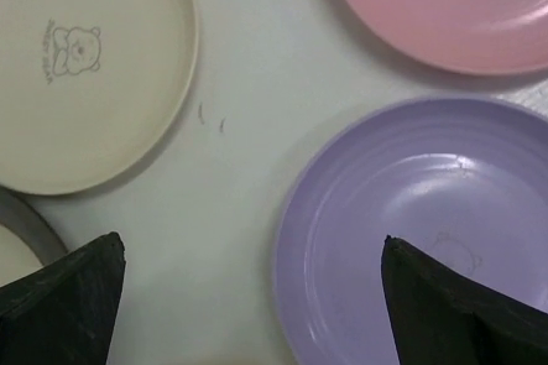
What's the camera depth reading for the cream plate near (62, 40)? Answer in m. Just the number.
0.332
If I wanted my jaws lined up with the cream plate, how far would I slide sideways? Answer in m.
0.139 to the left
